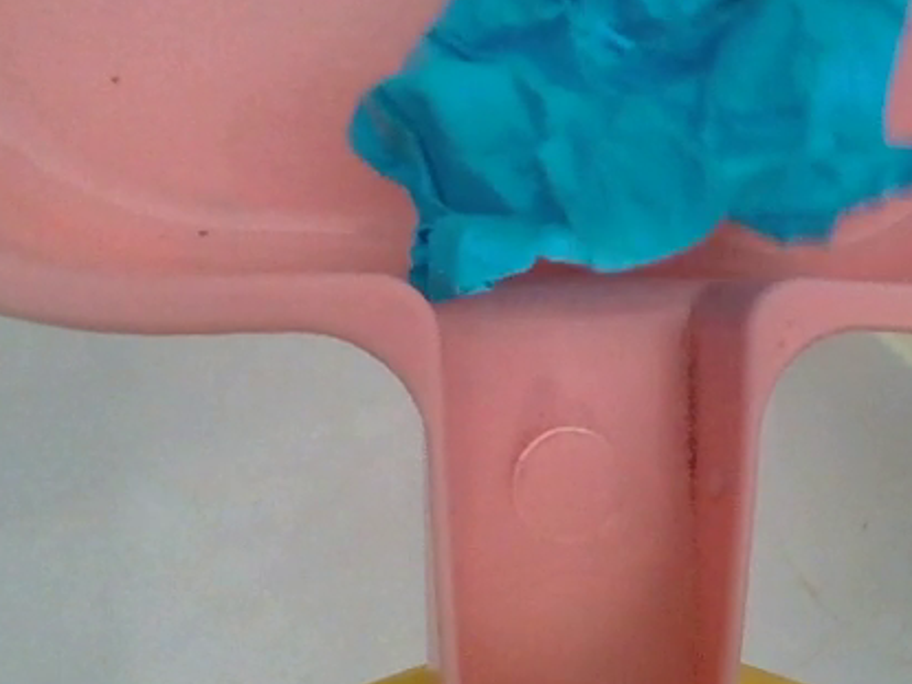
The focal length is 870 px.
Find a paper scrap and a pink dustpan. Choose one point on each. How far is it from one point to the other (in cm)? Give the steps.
Paper scrap: pixel (644, 67), depth ≈ 8.8 cm
Pink dustpan: pixel (126, 102), depth ≈ 8.5 cm
Difference across the image ≈ 5.2 cm
Depth difference = 8.8 − 8.5 = 0.3 cm
Straight-line distance = √(difference across the image² + depth difference²) = √(5.2² + 0.3²) = 5.2 cm
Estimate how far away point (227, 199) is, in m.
0.088
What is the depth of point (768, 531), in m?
0.439
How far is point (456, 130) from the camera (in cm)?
8.4
